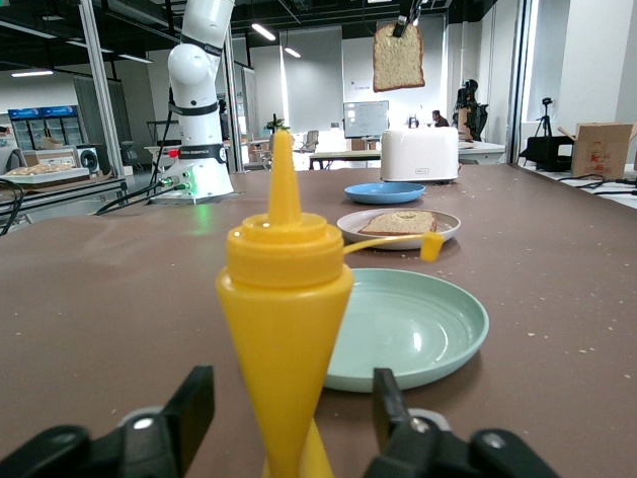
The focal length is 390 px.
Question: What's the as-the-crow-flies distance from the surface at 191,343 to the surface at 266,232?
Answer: about 27.2 cm

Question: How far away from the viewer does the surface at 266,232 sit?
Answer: about 11.3 cm

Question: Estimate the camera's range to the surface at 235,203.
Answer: about 100.9 cm

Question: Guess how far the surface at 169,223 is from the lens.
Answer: about 82.2 cm

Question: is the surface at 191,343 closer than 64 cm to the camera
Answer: yes

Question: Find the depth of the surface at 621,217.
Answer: about 70.6 cm

